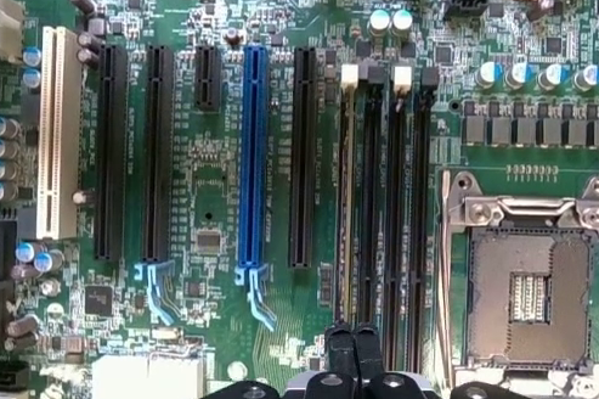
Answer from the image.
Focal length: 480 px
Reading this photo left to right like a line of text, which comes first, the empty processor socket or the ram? The ram.
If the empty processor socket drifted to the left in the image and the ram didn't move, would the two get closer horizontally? Yes.
